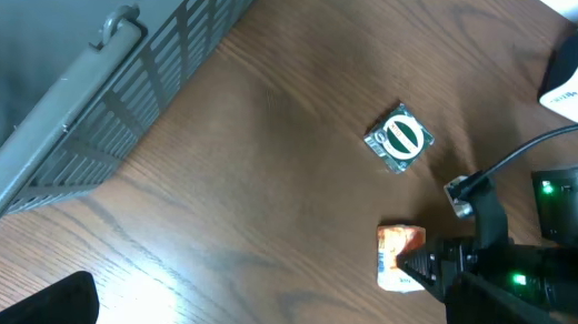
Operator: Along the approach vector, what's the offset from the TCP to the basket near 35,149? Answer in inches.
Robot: 3.0 in
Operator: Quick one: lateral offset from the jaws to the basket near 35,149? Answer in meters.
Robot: Left 0.104 m
